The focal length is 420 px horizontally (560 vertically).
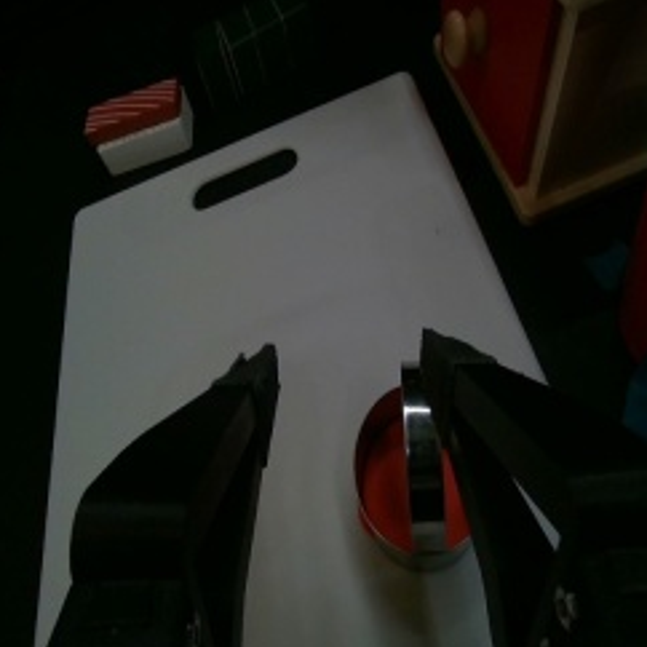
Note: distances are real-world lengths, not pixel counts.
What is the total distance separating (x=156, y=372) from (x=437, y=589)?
7.15 inches

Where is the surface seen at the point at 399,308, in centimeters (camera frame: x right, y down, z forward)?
(4.5, -0.7, 24.6)

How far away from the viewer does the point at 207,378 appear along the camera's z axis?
0.250m

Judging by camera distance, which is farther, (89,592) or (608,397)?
(608,397)

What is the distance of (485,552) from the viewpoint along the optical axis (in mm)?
105

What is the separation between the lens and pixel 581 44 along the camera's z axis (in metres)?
0.196

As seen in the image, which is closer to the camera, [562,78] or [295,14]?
[562,78]

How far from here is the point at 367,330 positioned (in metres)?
0.244

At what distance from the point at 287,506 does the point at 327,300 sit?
0.093 m

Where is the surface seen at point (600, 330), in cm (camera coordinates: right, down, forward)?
(14.9, 0.3, 22.2)

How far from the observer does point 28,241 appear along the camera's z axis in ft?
1.056

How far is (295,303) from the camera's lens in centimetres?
26.0

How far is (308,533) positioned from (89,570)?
0.486 ft

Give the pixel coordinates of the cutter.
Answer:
[399, 466]

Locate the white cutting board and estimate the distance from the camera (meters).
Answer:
[252,300], 0.265 meters

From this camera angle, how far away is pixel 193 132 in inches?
13.39

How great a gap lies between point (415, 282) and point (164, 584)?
8.06 inches

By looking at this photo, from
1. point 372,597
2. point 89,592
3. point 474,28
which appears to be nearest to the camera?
point 89,592

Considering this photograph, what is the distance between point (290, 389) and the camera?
239mm
